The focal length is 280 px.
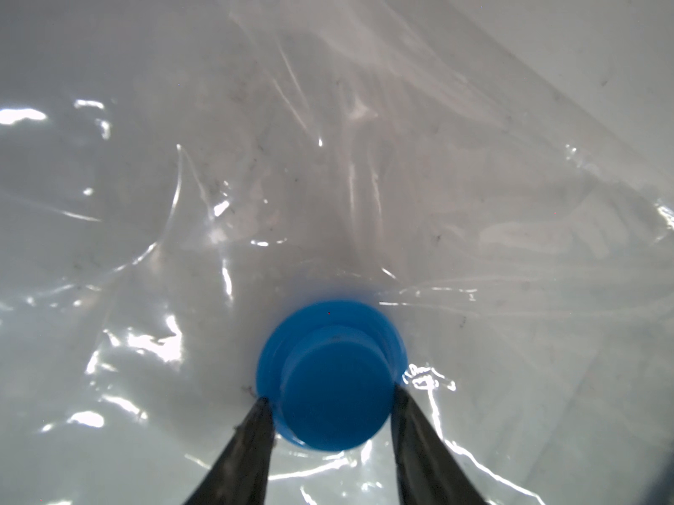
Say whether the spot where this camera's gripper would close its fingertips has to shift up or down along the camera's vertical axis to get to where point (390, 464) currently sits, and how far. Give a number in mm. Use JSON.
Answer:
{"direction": "down", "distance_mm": 31}

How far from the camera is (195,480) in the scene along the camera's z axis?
0.335 feet

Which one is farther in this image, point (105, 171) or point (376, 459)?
point (376, 459)

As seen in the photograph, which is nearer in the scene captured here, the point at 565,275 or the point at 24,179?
the point at 24,179

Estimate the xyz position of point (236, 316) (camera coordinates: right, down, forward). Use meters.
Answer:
(-0.035, 0.020, 0.098)

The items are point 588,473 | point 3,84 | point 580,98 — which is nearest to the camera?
point 3,84

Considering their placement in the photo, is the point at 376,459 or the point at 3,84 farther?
the point at 376,459

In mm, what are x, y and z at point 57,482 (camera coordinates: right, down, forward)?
(-93, 72, 94)

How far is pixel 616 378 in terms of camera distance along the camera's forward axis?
130mm

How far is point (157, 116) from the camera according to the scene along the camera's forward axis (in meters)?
0.086

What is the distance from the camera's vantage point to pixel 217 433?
10.1 centimetres

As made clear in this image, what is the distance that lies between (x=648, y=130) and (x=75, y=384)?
0.760ft

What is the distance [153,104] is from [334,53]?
2.34 inches

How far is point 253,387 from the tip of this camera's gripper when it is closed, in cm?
2.9

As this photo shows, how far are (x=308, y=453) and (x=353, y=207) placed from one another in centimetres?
8.8

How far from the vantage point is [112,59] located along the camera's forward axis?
0.082 m

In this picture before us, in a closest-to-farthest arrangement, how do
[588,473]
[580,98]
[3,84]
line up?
[3,84] → [580,98] → [588,473]

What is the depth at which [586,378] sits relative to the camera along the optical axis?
0.127 meters

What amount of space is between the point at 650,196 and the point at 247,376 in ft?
0.581

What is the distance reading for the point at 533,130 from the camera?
10.9cm

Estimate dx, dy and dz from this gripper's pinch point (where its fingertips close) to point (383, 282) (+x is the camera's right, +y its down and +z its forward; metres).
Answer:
(0.019, -0.038, 0.009)

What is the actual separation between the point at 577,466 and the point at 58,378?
210 millimetres

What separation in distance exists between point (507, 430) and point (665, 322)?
8.7 centimetres

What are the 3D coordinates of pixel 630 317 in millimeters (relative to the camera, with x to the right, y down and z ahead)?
(129, 27, 127)

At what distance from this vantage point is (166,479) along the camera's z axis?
0.329 feet

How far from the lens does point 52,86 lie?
0.264 ft

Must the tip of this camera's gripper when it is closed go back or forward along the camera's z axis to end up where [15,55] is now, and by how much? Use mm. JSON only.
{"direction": "back", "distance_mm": 18}
